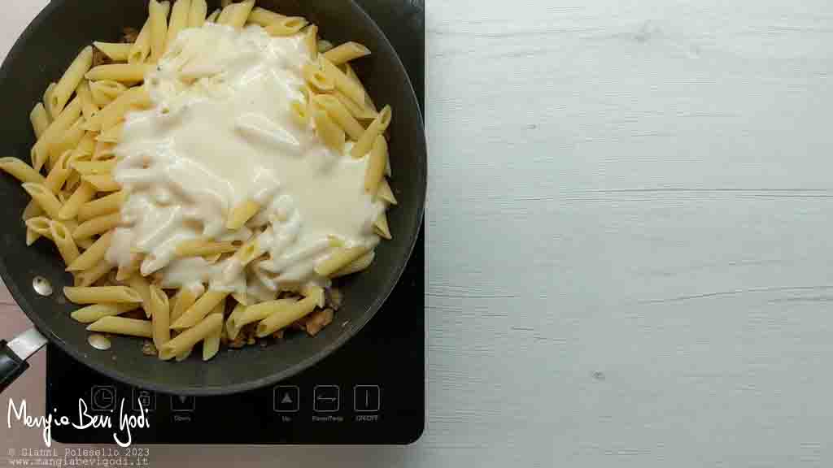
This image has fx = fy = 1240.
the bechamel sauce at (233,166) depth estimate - 32.0 in
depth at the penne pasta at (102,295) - 32.4 in
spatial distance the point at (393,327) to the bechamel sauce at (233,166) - 7.1 in
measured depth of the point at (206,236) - 31.8 in
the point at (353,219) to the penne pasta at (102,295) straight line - 6.9 in
